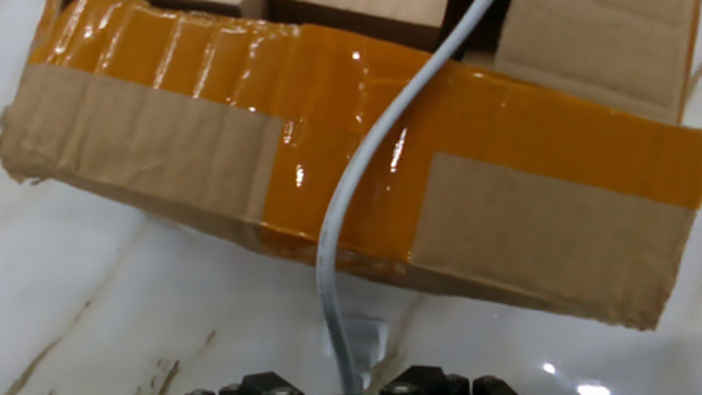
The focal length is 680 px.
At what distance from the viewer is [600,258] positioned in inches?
7.43

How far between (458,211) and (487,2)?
58 mm

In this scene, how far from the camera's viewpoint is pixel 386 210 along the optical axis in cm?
19.6

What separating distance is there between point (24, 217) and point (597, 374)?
11.43 inches

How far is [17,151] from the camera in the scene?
205mm

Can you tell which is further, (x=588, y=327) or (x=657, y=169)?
(x=588, y=327)

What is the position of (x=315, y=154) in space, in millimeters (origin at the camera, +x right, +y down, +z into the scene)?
(-10, -13, 199)

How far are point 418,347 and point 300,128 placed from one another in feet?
0.533

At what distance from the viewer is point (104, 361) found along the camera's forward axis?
328mm

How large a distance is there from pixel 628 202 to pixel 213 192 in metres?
0.118

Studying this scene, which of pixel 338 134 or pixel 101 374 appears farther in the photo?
pixel 101 374

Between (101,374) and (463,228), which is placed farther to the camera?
(101,374)

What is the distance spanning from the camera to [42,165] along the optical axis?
20.5cm

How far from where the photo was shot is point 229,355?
32.7 cm

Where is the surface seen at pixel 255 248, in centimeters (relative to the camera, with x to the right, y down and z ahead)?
(-3.0, 1.6, 21.5)

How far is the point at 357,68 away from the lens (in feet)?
0.648

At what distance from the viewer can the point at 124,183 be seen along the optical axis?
0.667 ft
